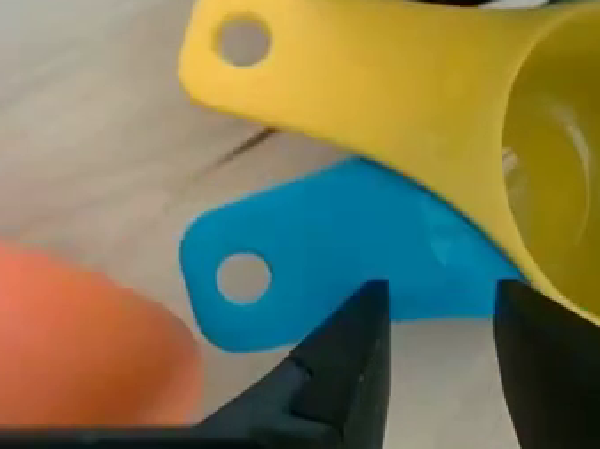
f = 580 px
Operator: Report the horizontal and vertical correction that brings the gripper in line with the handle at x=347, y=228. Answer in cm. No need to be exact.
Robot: 2 cm to the left; 1 cm up
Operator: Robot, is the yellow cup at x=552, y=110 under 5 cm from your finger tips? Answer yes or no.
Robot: no
